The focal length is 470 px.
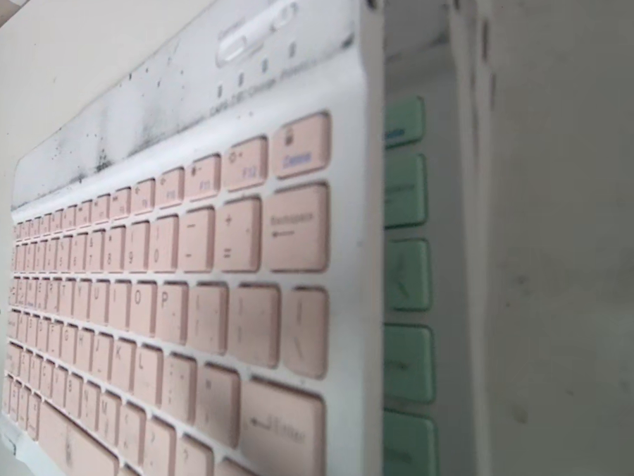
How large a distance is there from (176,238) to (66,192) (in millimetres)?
96

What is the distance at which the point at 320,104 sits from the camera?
3.24 inches

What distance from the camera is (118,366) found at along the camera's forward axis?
12.9 centimetres

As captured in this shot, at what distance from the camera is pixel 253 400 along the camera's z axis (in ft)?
0.289

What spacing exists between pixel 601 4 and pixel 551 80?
0.016 meters

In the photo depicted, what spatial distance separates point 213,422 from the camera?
3.79 inches

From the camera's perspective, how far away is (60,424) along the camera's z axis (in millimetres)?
162

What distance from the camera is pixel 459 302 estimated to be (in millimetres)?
104

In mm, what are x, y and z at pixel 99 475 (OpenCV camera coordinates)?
(-66, 68, 133)

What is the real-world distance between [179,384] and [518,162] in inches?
3.75

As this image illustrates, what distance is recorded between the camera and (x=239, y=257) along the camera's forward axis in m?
0.095

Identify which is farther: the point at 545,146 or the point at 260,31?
the point at 545,146

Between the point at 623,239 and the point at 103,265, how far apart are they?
0.133 metres

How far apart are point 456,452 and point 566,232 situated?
0.054 metres

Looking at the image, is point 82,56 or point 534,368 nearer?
point 534,368

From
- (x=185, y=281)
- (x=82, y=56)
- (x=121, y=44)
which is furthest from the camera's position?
(x=82, y=56)

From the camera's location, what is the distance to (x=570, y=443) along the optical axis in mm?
122

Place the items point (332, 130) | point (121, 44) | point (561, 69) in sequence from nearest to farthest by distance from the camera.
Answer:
point (332, 130)
point (561, 69)
point (121, 44)

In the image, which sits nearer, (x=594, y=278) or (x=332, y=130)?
(x=332, y=130)

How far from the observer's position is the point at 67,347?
0.538ft

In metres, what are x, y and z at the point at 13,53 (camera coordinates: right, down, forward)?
(-0.274, -0.159, 0.378)

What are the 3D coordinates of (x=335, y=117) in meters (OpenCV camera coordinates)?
(0.002, -0.018, 0.080)

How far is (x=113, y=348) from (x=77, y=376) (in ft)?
0.114
